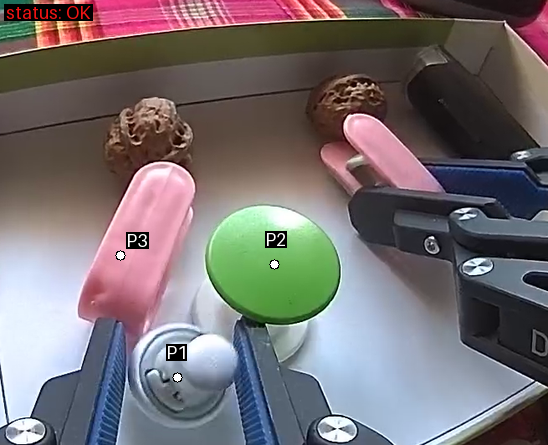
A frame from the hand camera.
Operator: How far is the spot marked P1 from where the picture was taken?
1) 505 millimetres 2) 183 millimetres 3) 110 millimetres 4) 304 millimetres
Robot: 3) 110 millimetres
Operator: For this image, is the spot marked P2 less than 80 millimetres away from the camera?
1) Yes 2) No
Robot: 2) No
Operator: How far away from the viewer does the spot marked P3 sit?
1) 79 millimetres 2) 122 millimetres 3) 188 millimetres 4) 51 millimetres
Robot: 2) 122 millimetres
